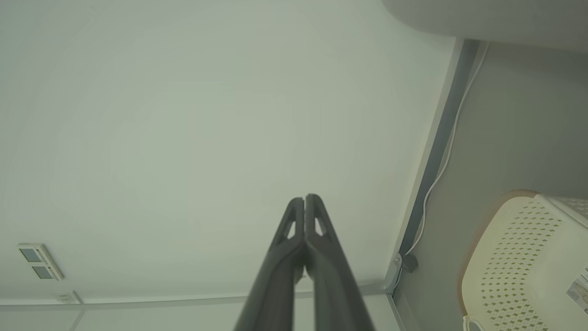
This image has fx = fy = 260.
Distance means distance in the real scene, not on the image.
Next, the distance between pixel (299, 50) and pixel (177, 94). Reply in plain English.
Answer: Around 32.5cm, point to point.
Say how far pixel (325, 65) is from pixel (180, 8). Reply in plain English.
Answer: The distance is about 35.5cm.
Estimate the camera's range to pixel (325, 65). Reply in plain English.
Answer: It's about 67.9cm away.
Would you say pixel (453, 69) or pixel (180, 8) is farther from the camera? Reply in plain English.
Answer: Pixel (453, 69), I'd say.
Estimate how far from the lens pixel (177, 94) is. Reply in plain English.
Answer: About 66.9cm from the camera.
Need depth of pixel (109, 93) from the camera. Reply in plain English.
Answer: 64.9cm.
If I'm looking through this camera, how far away is pixel (299, 50)? Reply in plain English.
Answer: It's roughly 65.9cm from the lens.
what is distance of pixel (188, 10) to the camera
Reply in plain English.
Answer: 59.8cm from the camera.
